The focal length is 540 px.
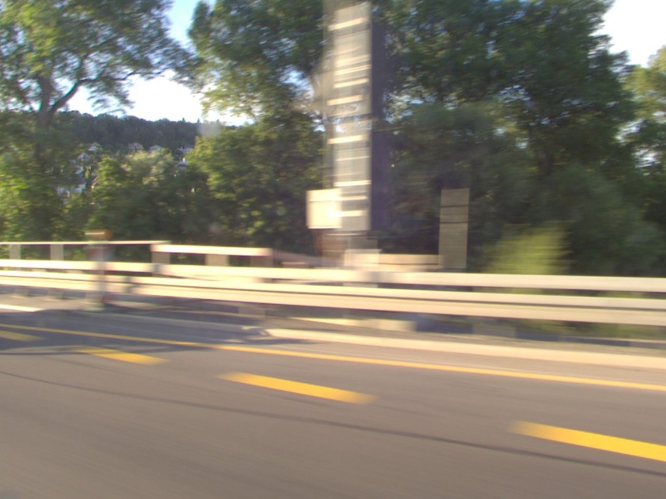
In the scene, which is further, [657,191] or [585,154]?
[657,191]

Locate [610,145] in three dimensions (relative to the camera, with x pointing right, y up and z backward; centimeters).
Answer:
(2585, 933, -4943)

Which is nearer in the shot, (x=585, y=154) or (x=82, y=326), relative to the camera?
(x=82, y=326)

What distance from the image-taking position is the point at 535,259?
1098cm

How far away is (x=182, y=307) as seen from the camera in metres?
10.2

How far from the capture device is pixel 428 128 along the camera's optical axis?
35.4 meters

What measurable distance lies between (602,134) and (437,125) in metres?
18.9

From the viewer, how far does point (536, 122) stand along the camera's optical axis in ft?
162

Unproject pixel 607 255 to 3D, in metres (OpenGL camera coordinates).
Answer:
(21.34, -0.47, -41.47)

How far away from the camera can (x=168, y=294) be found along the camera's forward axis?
965cm

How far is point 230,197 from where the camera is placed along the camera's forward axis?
41.3 m

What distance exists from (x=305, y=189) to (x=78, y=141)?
53.6 feet

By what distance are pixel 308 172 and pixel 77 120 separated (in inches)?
716

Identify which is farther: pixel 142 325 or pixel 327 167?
pixel 327 167

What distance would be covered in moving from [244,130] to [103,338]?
38355 millimetres

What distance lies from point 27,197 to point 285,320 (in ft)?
101

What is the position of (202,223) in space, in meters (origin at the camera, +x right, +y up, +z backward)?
(-8.93, 1.74, -36.99)

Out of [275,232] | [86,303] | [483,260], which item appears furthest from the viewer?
[275,232]

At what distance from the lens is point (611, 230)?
3949 centimetres

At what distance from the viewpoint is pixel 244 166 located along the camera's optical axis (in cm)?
4035

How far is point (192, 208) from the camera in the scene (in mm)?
37741

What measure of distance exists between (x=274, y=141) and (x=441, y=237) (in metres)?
17.2

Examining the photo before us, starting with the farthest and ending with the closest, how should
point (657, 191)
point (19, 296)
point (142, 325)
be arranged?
1. point (657, 191)
2. point (19, 296)
3. point (142, 325)
